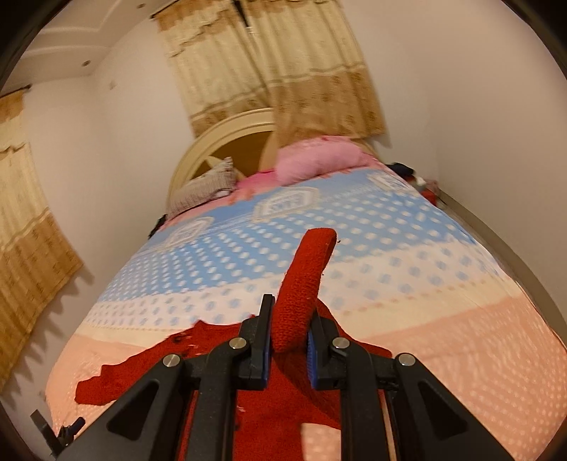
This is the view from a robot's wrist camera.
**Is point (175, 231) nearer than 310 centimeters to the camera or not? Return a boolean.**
True

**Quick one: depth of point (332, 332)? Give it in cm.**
8.5 centimeters.

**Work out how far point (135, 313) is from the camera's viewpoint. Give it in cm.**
62.7 centimeters.

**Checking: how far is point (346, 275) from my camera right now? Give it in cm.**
50.2 centimeters.

